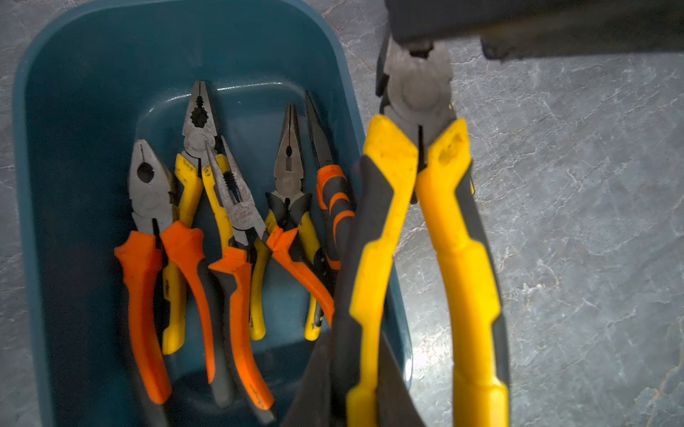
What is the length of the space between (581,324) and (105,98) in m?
0.398

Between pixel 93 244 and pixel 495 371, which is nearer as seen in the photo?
pixel 495 371

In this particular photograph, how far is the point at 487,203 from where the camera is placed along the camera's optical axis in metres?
0.212

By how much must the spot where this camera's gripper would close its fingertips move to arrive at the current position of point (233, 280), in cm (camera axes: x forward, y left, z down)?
(4.8, 6.7, -1.1)

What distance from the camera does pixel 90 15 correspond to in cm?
12.5

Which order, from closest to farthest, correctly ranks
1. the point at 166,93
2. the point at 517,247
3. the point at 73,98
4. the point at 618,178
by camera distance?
the point at 73,98 → the point at 166,93 → the point at 517,247 → the point at 618,178

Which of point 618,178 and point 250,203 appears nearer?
point 250,203

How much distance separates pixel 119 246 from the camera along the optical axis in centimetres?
14.0

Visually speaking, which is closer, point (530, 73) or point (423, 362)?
point (423, 362)

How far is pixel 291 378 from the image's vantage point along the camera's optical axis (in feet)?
0.560

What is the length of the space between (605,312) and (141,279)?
0.362 metres

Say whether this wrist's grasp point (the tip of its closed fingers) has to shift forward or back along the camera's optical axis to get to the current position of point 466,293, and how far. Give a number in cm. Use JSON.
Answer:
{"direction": "back", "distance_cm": 3.3}

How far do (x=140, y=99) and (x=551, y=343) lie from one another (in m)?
0.371

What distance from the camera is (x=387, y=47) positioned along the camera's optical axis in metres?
0.068

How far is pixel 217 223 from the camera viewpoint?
0.179 meters

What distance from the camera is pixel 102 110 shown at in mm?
152

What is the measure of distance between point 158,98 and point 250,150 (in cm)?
7.4

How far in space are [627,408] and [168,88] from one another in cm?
44.7

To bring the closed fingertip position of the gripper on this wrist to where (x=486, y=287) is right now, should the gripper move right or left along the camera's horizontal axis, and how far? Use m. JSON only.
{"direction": "right", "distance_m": 0.036}

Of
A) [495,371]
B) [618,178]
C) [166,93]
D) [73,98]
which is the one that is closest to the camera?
[495,371]

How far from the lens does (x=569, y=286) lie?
212mm

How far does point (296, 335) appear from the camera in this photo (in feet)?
0.581

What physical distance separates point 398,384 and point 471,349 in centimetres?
2.2

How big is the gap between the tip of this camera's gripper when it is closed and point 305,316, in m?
0.092

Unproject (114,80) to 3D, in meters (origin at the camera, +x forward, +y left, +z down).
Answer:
(0.153, 0.147, -0.078)

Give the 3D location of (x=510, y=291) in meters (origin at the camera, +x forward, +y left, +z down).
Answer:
(0.205, -0.141, 0.065)

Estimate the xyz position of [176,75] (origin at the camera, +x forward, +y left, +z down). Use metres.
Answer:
(0.172, 0.121, -0.091)
